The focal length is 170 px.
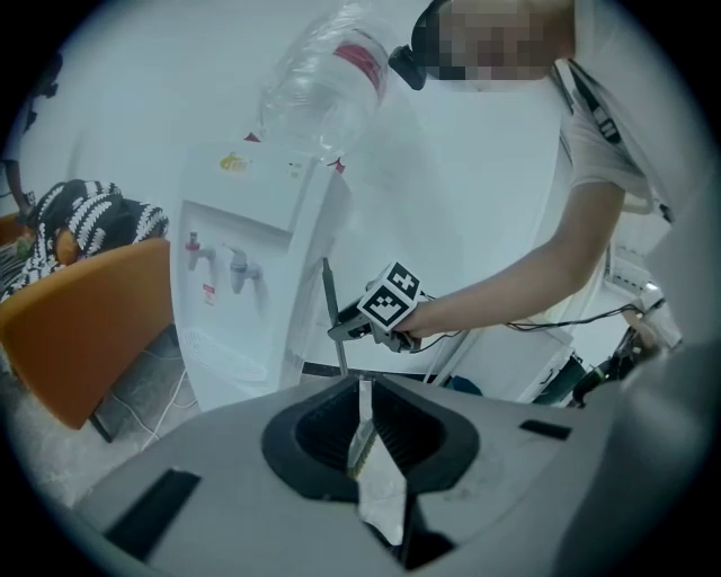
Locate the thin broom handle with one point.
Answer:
(329, 291)

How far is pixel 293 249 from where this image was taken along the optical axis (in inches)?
8.57

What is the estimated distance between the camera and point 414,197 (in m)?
0.595

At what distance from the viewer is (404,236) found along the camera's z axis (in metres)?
0.653

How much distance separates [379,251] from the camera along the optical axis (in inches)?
25.97

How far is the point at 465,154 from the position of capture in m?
0.547

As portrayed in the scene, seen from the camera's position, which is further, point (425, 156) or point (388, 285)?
point (425, 156)

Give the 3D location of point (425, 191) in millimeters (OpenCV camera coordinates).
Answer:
(248, -386, 591)

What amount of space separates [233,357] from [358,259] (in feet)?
1.689

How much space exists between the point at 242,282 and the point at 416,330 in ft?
0.929

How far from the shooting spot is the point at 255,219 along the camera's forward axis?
0.200 meters

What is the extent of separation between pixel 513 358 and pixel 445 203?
34.09 inches

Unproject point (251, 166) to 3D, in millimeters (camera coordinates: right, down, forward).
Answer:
(-150, -168, 177)

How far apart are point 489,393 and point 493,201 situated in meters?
1.041

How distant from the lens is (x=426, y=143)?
0.511 metres

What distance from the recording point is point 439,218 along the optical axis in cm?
64.9

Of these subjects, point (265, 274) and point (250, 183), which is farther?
point (265, 274)

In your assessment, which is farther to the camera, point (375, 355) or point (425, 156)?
point (375, 355)

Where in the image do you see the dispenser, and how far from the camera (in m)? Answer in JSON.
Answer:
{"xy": [248, 283], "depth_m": 0.258}
